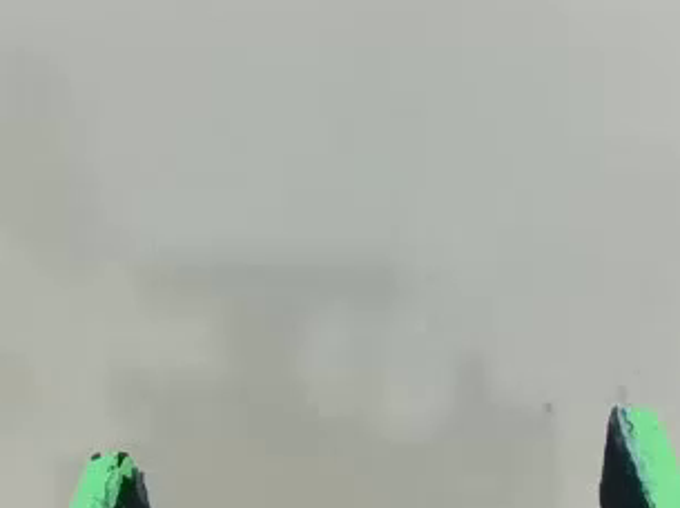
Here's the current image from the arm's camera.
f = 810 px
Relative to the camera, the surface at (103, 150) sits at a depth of 24.6 cm.
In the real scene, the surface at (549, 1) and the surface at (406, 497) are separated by 17.5 cm, point to point.
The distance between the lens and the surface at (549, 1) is 26.9 cm.
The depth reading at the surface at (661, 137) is 26.8 cm.
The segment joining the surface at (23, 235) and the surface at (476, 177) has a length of 14.6 cm.
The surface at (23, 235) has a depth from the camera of 24.0 cm.
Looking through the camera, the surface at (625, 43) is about 27.0 cm away.
